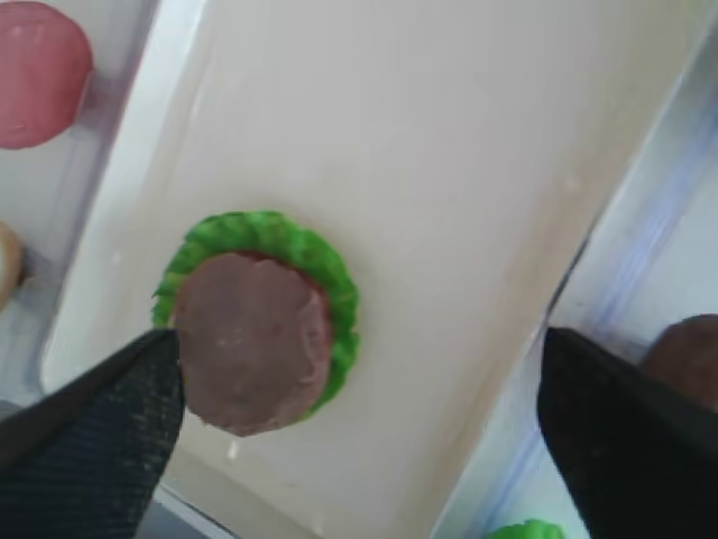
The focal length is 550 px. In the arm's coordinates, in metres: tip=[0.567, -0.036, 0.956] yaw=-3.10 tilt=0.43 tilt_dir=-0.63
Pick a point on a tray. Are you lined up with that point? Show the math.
Tray: at (449, 225)
Where the gripper would land: (469, 267)
Gap right in the image ≈ -0.010 m
Gap up in the image ≈ 0.021 m
Image right, in the arm's axes = (cos(yaw), sin(yaw)) = (cos(-3.10), sin(-3.10)) = (-0.999, -0.042)
Image up, in the arm's axes = (-sin(yaw), cos(yaw)) = (0.042, -0.999)
Move = gap right * image right + gap up * image up = -0.010 * (-0.999, -0.042) + 0.021 * (0.042, -0.999) = (0.011, -0.021) m
Target = tip + move = (0.567, -0.036) + (0.011, -0.021) = (0.578, -0.057) m
Length of the move = sqrt(0.011^2 + (-0.021)^2) = 0.024 m
Lined up (within 0.02 m)? 0.024 >= 0.02, so no
